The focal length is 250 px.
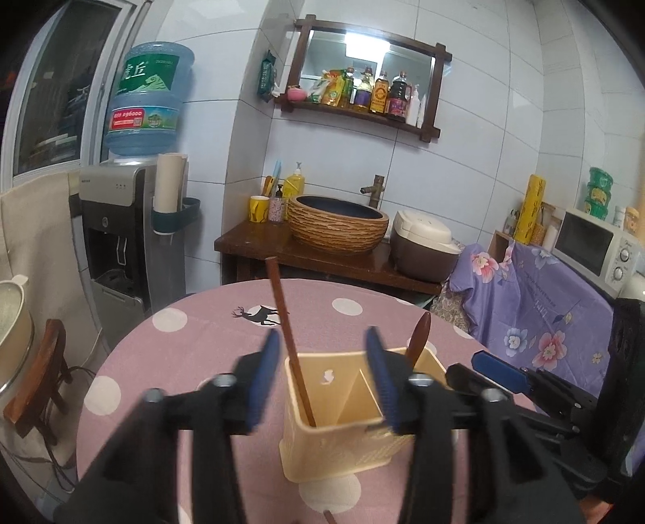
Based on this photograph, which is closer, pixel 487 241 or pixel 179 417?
pixel 179 417

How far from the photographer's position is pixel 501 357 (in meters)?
0.747

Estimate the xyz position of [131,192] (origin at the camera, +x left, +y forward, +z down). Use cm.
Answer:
(51.2, 48.8, -20.9)

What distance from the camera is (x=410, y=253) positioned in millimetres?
743

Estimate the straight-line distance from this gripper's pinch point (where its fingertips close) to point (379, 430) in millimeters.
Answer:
99

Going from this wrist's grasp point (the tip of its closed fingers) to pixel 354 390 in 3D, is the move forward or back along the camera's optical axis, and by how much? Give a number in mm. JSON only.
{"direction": "forward", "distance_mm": 90}

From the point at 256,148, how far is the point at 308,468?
1076mm

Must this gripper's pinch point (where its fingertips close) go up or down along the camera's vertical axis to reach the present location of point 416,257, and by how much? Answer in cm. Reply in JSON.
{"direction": "up", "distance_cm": 7.4}

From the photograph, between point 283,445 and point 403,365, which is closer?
point 403,365

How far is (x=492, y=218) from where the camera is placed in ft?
3.655

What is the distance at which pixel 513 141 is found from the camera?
913 millimetres

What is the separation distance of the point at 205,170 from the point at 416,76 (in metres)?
1.054

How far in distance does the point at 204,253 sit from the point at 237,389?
0.902 meters

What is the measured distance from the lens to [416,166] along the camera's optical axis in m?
1.054

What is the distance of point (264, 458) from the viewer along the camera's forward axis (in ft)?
0.720

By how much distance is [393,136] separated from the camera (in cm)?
100.6

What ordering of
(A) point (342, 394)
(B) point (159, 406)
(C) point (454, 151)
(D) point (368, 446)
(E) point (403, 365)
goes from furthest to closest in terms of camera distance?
(C) point (454, 151)
(A) point (342, 394)
(D) point (368, 446)
(E) point (403, 365)
(B) point (159, 406)

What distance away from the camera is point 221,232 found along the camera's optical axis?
834mm

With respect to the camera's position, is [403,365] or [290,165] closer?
[403,365]

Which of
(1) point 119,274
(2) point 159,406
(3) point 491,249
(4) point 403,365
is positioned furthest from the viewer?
(3) point 491,249

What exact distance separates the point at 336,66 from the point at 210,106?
0.655 m

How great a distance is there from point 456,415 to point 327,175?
45.34 inches

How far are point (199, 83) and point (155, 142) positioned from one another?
0.917ft

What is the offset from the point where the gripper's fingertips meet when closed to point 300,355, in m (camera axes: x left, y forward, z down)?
(0.018, 0.060, 0.034)

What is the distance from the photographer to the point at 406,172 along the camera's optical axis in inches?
42.20

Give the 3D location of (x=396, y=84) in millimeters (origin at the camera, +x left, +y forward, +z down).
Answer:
(-319, 813, -806)

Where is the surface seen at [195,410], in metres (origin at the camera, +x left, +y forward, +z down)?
(0.042, 0.064, 0.046)
